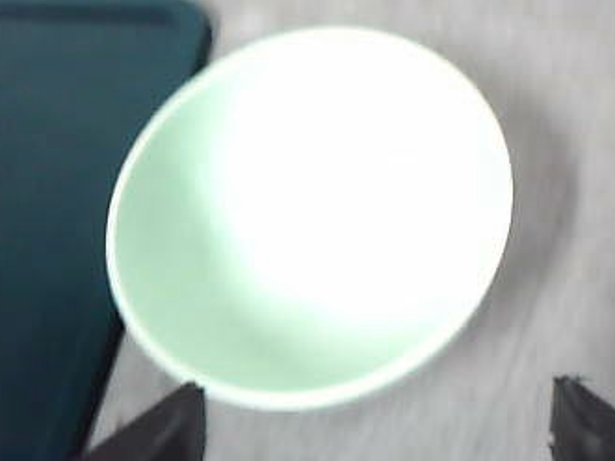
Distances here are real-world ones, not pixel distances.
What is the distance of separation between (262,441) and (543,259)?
0.120 m

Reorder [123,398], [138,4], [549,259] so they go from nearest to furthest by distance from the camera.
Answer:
1. [549,259]
2. [123,398]
3. [138,4]

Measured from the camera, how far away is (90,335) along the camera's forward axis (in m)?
0.331

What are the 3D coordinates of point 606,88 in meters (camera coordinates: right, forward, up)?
(0.118, 0.324, 0.056)

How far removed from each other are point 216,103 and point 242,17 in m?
0.085

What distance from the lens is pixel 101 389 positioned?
32.6 centimetres

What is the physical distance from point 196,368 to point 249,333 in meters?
0.050

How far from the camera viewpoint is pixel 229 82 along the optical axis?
31.7cm

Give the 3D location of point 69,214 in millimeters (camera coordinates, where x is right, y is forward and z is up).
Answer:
(-99, 360, 7)

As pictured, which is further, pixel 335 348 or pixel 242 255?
pixel 242 255

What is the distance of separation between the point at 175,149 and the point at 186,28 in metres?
0.091

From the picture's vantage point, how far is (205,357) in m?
0.279

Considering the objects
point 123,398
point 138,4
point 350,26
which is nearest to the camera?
point 123,398

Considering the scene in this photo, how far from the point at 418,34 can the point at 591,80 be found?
7.7cm

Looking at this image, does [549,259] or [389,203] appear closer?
[549,259]

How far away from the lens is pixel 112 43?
39.6cm

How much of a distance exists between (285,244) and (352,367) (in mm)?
63

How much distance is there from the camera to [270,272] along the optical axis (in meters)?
0.331

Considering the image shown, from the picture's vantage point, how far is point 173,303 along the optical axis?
29.9 cm

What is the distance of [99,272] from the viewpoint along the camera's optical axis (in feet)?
1.129

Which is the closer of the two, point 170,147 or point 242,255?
point 170,147

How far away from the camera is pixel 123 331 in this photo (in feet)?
1.101

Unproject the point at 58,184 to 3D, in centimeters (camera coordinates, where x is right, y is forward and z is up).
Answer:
(-10.5, 36.8, 2.0)
